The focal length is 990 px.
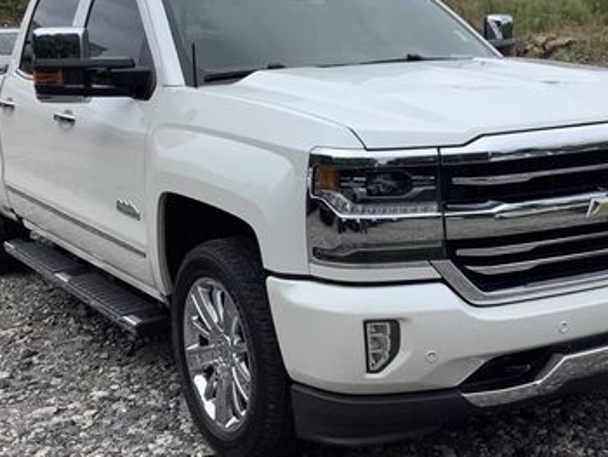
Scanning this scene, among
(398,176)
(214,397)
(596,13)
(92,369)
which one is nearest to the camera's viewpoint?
(398,176)

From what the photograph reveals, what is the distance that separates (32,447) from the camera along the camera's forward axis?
416cm

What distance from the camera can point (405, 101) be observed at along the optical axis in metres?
3.49

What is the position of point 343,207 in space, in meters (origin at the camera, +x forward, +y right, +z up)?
(3.16, 0.13, 0.07)

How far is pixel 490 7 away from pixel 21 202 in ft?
76.3

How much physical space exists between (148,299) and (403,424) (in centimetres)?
193

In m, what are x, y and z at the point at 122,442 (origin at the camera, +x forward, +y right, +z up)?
(4.18, -0.76, -0.90)

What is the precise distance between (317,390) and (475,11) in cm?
2470

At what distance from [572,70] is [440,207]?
1.56m

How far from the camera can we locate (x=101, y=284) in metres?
5.06

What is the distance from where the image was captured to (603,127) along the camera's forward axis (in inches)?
132

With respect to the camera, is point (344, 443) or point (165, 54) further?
point (165, 54)

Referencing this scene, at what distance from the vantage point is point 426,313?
10.3 feet

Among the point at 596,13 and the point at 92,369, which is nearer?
the point at 92,369

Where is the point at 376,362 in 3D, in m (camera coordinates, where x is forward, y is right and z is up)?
(3.18, 0.23, -0.43)

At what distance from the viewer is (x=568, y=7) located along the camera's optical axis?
28.2m

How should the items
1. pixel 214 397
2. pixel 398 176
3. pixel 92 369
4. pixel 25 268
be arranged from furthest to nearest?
pixel 25 268 > pixel 92 369 > pixel 214 397 > pixel 398 176

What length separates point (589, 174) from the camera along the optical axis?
3.37 metres

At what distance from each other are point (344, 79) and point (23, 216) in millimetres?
2648

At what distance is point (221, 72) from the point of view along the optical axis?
4217 millimetres

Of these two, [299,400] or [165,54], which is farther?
[165,54]

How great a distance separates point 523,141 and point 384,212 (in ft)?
1.68

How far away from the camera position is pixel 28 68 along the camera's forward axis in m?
5.75
